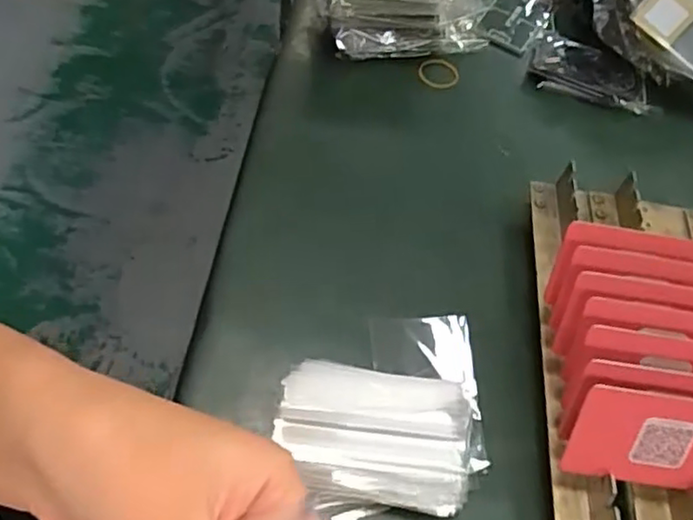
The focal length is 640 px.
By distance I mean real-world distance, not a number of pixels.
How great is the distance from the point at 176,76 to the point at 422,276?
4.191 ft

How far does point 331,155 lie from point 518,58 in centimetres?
19.4

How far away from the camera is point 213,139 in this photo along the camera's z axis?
1.395 metres

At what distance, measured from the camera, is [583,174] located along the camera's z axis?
48.2 cm

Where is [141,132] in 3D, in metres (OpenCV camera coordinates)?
(-0.446, -0.281, 1.396)

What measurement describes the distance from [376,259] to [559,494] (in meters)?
0.170

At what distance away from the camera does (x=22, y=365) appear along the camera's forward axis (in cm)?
24.8

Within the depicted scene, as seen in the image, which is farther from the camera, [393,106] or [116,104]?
[116,104]

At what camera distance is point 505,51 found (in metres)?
0.523

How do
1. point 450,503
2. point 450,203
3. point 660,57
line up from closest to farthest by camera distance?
1. point 450,503
2. point 450,203
3. point 660,57

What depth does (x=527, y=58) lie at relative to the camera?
20.57 inches

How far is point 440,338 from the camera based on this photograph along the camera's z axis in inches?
15.31

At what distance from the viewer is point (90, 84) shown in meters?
1.455

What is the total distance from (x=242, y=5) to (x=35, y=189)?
770mm

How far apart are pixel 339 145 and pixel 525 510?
26.1 cm

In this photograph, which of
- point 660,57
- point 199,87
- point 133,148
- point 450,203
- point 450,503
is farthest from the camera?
point 199,87

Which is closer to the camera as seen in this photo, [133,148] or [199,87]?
[133,148]

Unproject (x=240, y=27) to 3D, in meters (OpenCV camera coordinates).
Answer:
(-0.278, -0.610, 1.629)

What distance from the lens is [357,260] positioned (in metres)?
0.418

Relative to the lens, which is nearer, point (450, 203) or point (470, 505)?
point (470, 505)

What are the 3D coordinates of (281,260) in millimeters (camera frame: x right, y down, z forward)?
(-41, -1, 413)

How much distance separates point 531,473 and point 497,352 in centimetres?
6.7

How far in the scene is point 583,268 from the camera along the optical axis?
32.8 centimetres
